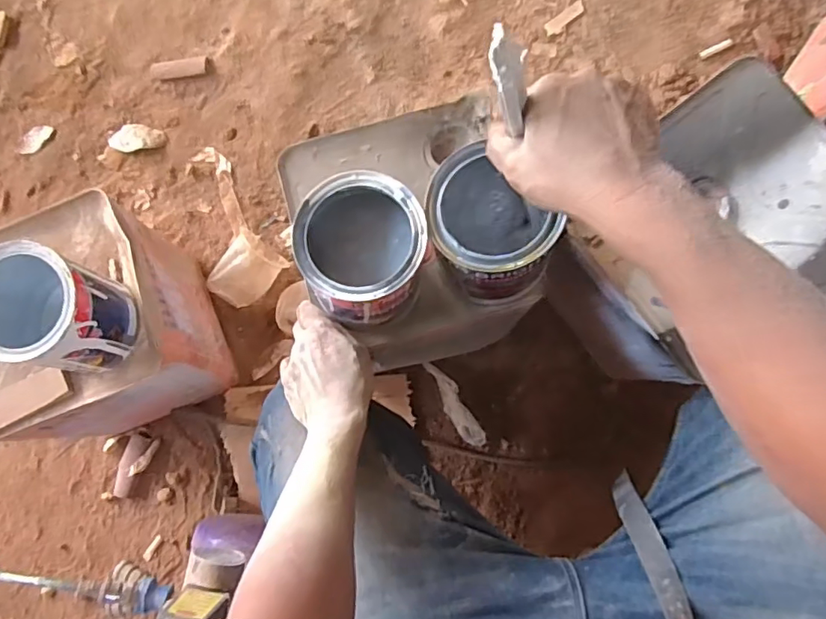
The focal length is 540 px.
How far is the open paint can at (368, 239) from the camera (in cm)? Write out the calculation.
Endpoints: (360, 171), (360, 326)
Actual size ~ 14.1 cm
Size in the image = 326 - 171 = 155 px
Depth = focal length * actual size / size in the image = 540 * 14.1 / 155 = 49.1 cm
